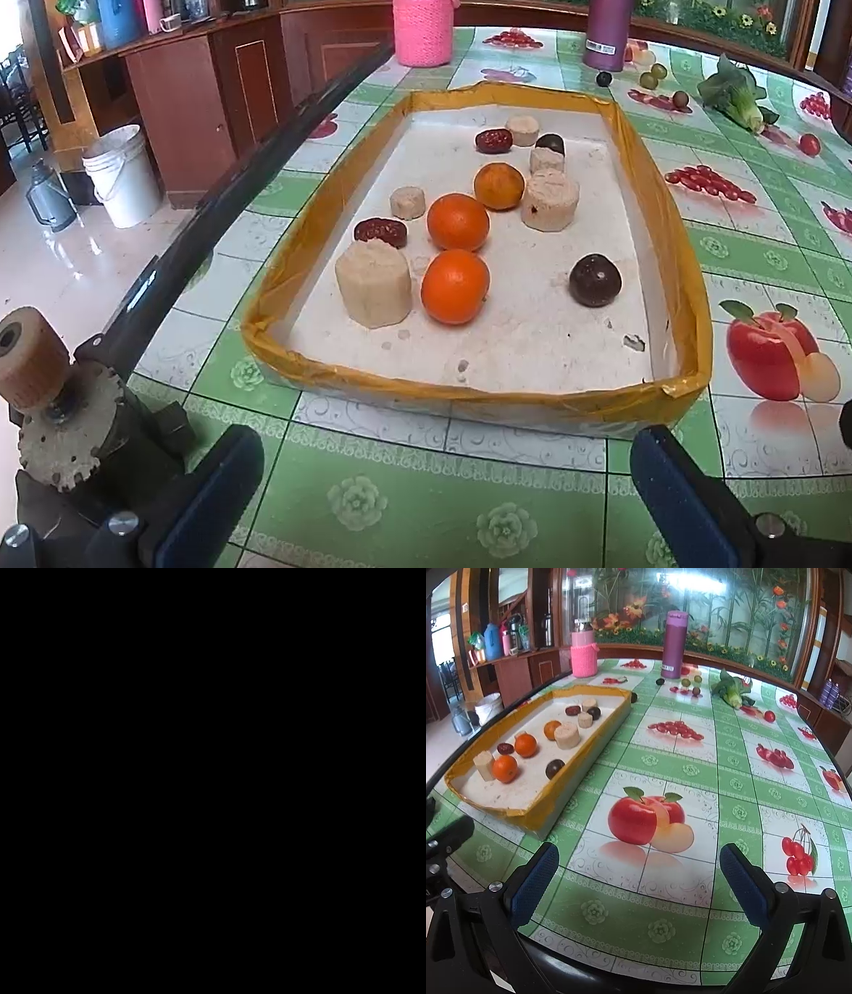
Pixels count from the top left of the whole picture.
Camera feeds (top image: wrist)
the dark plum at pixel (595, 279) width across: 27 mm
the dark plum at pixel (595, 279) depth value: 213 mm
